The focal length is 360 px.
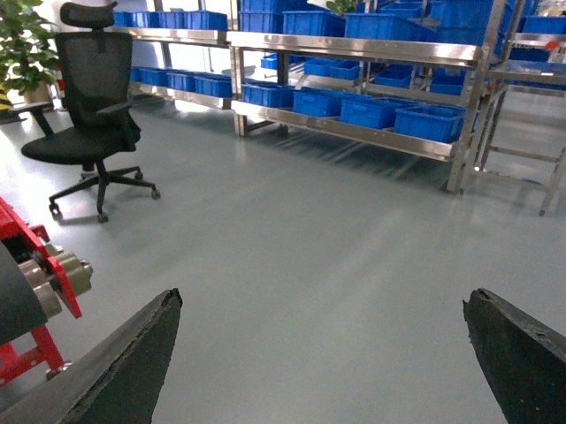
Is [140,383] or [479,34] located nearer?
[140,383]

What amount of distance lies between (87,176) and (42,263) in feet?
6.79

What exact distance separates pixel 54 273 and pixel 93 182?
1995 millimetres

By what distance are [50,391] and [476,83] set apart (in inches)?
93.75

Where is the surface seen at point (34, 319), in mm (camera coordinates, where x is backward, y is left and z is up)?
(-462, 331, -130)

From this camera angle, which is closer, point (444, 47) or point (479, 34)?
point (444, 47)

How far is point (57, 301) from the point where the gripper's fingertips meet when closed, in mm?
509

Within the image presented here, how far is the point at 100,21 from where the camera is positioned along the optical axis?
6.750 ft

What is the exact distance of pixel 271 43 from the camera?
2.63 m

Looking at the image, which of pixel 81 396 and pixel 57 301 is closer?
pixel 81 396

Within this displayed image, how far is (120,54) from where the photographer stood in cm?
207.4

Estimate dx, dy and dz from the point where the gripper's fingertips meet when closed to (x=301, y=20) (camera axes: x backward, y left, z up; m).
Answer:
(-2.347, -0.078, 1.407)

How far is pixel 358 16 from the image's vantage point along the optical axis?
219.8cm

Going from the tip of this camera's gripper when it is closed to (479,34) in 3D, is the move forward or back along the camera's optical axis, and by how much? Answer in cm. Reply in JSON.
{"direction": "forward", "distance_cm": 211.4}

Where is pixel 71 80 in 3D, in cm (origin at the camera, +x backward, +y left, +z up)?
(-213.0, 131.0, 84.1)

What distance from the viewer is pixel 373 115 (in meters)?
2.42

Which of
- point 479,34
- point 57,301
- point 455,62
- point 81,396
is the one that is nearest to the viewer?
point 81,396

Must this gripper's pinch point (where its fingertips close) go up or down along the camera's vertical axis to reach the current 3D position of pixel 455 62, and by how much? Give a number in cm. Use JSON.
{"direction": "up", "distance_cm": 88.6}

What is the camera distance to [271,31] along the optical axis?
8.715 feet

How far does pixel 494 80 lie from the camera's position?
201.0cm

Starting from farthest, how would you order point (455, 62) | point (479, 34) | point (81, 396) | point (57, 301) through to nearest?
point (479, 34)
point (455, 62)
point (57, 301)
point (81, 396)

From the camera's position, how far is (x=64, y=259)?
1.663ft

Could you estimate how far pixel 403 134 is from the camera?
230.9cm

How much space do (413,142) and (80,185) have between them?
2.12 meters

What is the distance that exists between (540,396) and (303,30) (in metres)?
2.75

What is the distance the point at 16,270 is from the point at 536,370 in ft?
1.87

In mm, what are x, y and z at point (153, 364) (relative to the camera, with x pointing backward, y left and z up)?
(-83, 32, -34)
